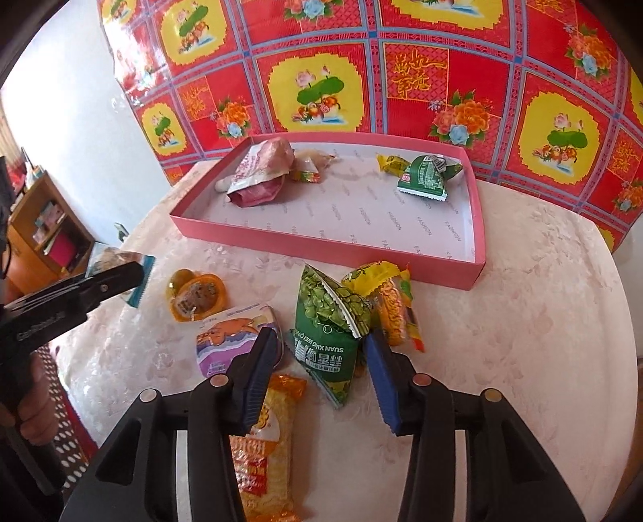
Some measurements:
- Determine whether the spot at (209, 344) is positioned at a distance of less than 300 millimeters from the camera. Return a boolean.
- true
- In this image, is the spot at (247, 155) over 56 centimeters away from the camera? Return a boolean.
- false
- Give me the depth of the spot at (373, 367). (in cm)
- ~9.5 centimeters
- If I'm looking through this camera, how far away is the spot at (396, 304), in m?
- ~0.120 meters
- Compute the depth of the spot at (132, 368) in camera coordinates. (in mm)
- ~151 millimeters
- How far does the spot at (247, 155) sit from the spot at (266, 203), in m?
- ~0.065 meters
